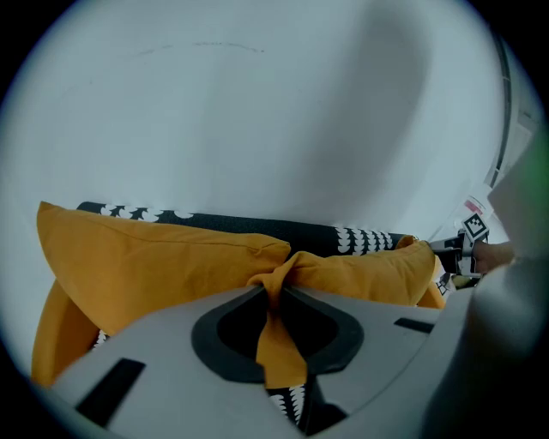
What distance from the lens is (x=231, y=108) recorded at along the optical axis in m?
0.14

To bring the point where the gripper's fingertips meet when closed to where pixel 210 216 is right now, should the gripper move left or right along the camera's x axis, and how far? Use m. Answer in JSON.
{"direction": "left", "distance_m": 0.135}

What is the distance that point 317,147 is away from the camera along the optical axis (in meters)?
0.20

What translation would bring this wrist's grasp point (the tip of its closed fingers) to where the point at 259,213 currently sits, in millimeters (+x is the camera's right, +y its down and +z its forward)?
(-37, -69, 156)

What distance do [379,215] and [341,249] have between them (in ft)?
0.62

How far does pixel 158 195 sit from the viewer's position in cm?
19.3

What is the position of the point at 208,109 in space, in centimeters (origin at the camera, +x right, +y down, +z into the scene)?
(-8.8, -15.0, 13.1)

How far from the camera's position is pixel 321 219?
0.31 m

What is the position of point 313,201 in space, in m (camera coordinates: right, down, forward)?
(0.086, -0.040, 0.270)

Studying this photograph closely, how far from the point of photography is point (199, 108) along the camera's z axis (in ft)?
0.42

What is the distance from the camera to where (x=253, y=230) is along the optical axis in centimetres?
26.5

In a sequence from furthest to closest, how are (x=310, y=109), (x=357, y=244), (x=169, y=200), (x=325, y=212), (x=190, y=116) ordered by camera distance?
(x=357, y=244) > (x=325, y=212) > (x=169, y=200) > (x=310, y=109) > (x=190, y=116)

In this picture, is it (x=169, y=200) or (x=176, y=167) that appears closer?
(x=176, y=167)

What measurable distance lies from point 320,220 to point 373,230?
0.26 metres

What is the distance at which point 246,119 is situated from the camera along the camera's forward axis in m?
0.15

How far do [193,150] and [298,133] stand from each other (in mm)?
162

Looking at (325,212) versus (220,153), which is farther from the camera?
(325,212)

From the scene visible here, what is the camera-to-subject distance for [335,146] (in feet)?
0.65

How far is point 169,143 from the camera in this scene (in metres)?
0.14

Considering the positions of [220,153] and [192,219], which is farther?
[192,219]

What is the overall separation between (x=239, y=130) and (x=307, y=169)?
0.13 meters

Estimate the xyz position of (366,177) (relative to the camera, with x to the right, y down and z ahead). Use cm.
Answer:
(21.2, -9.8, 25.1)

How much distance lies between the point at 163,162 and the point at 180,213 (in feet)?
0.34

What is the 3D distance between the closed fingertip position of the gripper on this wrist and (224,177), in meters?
0.18

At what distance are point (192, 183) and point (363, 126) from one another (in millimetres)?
320

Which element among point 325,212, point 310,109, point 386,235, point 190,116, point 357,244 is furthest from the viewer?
point 386,235
